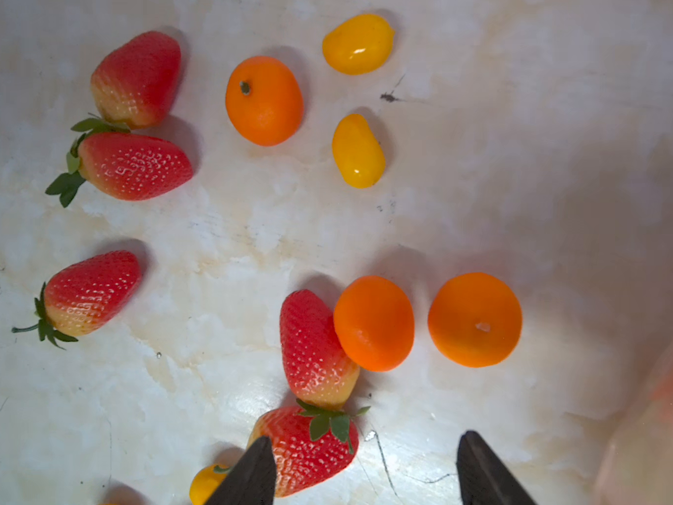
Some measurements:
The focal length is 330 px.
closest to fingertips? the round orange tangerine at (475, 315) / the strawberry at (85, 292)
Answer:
the round orange tangerine
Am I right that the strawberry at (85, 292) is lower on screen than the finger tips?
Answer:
no
